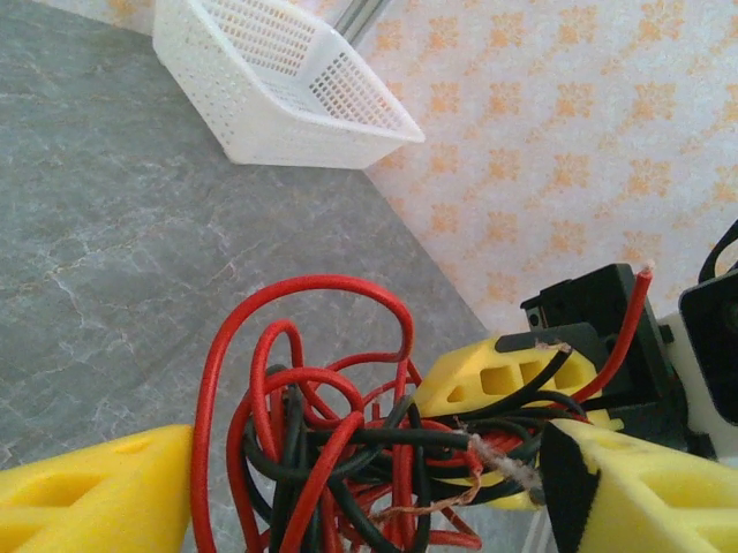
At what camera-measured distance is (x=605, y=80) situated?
0.589m

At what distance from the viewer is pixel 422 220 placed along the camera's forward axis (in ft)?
2.484

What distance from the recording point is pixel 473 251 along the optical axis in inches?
28.39

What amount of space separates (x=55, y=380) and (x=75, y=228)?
0.390ft

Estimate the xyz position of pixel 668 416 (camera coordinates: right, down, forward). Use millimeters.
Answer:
(105, 48, 155)

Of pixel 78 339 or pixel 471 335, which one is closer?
pixel 78 339

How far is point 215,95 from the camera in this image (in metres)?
0.463

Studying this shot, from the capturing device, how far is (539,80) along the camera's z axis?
62.9 centimetres

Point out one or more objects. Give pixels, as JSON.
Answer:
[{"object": "cables", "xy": [324, 426]}]

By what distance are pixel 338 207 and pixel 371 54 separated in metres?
0.323

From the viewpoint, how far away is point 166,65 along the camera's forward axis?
518 millimetres

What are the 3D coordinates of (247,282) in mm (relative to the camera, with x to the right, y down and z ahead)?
(-102, 5, 400)

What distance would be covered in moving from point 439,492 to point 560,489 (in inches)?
2.42

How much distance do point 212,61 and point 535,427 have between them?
446 millimetres

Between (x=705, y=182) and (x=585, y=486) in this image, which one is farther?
(x=705, y=182)

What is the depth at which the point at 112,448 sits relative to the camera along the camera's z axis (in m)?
0.079

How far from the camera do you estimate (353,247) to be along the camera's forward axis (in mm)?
557

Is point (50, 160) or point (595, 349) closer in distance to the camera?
point (595, 349)
